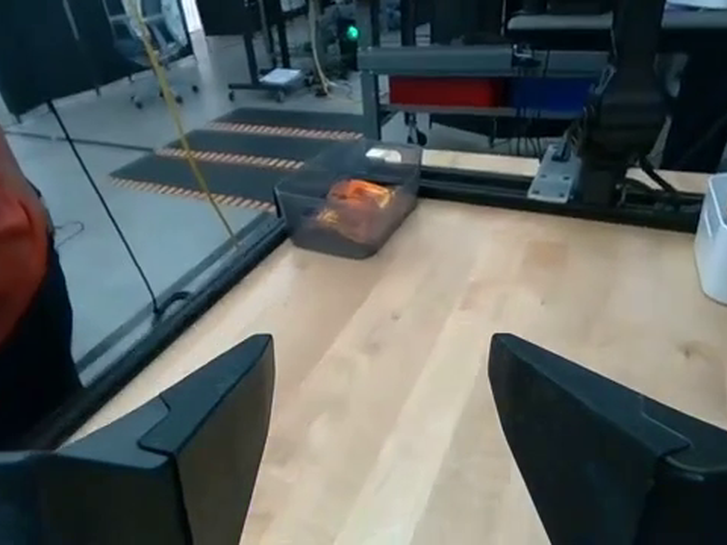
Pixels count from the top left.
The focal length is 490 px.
pixel (209, 73) depth - 5.3 meters
depth at pixel (426, 124) - 3.4 meters
depth of pixel (196, 159) - 3.4 meters
depth to pixel (171, 289) - 2.1 meters
distance camera to pixel (153, 117) - 4.4 meters
nearer of pixel (597, 512) and pixel (630, 380) - Pixel (597, 512)
est. distance pixel (426, 124) to pixel (597, 512) - 3.5 meters
dist pixel (209, 73) to pixel (171, 289) - 4.0 meters
